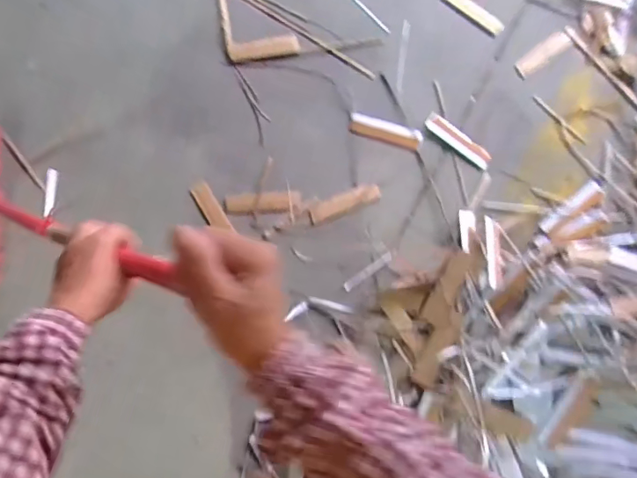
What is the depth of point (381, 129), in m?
1.238
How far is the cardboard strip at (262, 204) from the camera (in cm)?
118.9
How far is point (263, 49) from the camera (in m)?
1.261
